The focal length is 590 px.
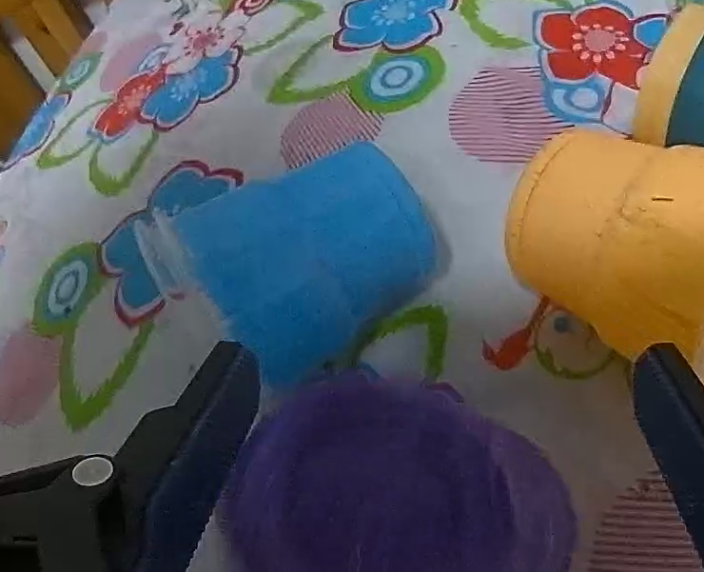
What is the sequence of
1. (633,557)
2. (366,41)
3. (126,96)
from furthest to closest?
1. (126,96)
2. (366,41)
3. (633,557)

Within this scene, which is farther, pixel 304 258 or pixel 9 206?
pixel 9 206

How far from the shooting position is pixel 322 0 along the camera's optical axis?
358 millimetres

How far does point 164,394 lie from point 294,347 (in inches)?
3.43

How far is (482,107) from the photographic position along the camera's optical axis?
0.249 metres

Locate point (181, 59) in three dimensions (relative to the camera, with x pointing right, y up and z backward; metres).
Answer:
(-0.126, 0.154, -0.381)

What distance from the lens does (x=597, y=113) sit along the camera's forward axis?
0.224 meters

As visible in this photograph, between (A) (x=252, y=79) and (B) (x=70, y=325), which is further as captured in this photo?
(A) (x=252, y=79)

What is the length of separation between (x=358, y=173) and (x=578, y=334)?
0.088 metres

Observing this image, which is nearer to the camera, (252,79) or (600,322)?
(600,322)

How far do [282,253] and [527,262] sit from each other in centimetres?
7.1

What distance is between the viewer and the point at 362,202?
0.175 meters

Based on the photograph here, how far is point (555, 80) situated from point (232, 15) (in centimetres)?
25.9

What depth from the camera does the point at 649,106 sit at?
6.47 inches

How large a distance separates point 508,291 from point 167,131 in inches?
9.20

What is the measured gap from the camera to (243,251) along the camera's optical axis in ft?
0.538

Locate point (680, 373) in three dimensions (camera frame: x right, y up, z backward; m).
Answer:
(0.059, -0.018, -0.094)

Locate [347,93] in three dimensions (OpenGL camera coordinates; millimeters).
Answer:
(-4, 98, -289)

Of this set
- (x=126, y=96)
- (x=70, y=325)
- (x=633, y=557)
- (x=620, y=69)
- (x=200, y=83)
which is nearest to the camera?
(x=633, y=557)

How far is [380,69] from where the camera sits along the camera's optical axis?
11.46 inches

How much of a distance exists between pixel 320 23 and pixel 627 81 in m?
0.197

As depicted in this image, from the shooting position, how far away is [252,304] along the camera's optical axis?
0.161 m

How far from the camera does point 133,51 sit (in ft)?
1.390
